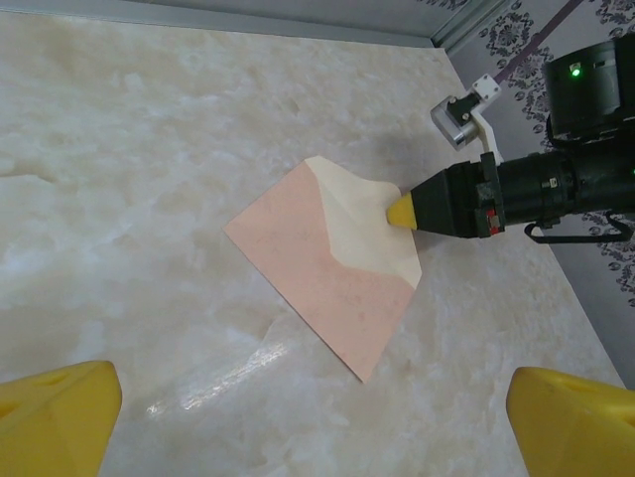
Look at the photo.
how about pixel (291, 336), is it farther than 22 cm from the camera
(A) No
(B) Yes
B
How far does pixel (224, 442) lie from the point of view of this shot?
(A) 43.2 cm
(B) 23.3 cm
B
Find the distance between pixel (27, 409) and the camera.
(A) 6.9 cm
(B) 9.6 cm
A
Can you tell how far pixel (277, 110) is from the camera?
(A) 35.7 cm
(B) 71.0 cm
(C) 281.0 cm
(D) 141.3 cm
A
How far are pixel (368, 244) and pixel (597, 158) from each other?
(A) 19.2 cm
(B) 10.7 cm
A
